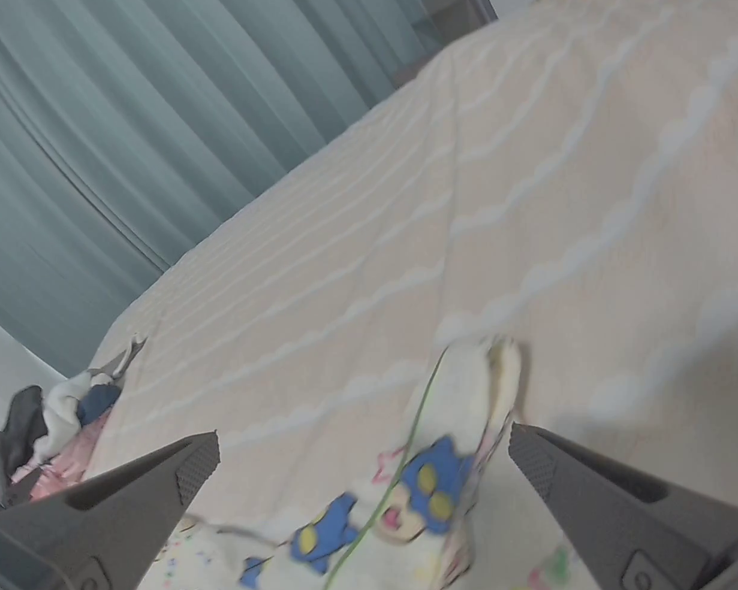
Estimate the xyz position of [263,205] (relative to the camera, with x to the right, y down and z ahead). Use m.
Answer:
(-0.297, -0.252, 0.825)

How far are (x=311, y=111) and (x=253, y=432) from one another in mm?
1222

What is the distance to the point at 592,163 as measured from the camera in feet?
0.542

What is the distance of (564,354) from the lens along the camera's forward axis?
5.36 inches

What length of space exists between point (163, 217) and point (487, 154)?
1.468 metres

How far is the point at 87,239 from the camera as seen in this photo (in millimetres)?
1213

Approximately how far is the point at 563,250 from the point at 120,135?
1561 mm

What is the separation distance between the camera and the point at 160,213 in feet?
4.041

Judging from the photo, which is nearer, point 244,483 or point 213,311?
point 244,483

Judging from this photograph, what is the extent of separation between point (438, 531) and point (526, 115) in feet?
0.997

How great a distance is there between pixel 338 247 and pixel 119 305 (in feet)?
5.917

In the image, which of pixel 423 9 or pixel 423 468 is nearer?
pixel 423 468

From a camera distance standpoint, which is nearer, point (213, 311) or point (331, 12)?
point (213, 311)

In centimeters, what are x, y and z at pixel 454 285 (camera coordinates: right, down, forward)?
(5.8, -0.6, 20.7)

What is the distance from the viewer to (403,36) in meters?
1.032

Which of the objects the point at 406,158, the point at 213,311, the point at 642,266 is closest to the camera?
the point at 642,266

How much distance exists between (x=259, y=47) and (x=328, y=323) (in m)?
1.202

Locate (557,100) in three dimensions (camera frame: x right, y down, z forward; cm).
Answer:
(15.4, -15.5, 20.2)

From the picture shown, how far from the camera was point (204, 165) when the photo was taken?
3.761 ft

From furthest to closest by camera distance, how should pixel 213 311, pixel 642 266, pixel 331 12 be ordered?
1. pixel 331 12
2. pixel 213 311
3. pixel 642 266

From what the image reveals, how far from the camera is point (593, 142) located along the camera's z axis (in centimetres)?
16.6

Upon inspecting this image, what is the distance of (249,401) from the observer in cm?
26.7

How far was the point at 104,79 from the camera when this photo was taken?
82.3 cm
